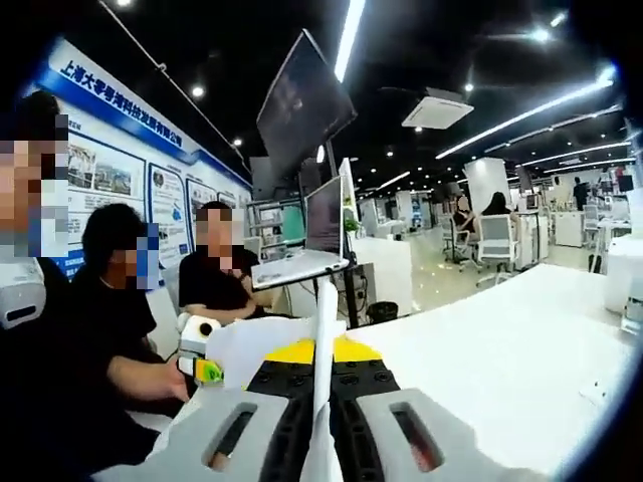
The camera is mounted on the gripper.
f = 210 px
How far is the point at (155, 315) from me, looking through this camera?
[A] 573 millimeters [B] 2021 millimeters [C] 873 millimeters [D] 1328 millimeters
D
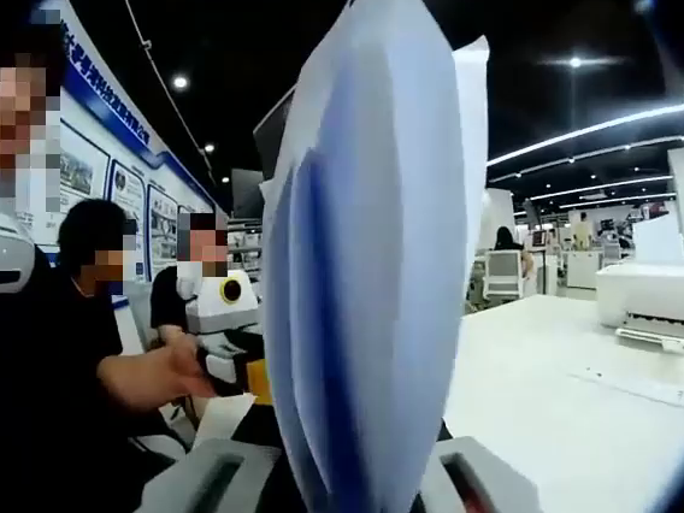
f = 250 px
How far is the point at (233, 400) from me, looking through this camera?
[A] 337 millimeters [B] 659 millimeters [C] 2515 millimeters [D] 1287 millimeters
A
